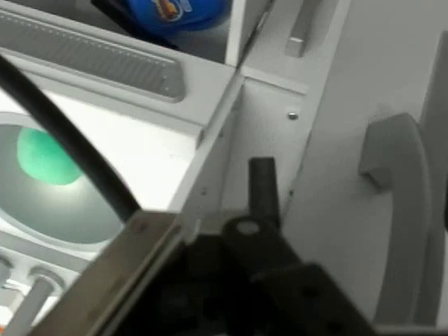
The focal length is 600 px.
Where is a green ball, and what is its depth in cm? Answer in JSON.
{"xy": [43, 160], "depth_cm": 48.0}
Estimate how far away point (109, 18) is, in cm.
63.1
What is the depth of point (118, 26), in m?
0.655
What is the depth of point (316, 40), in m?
0.495
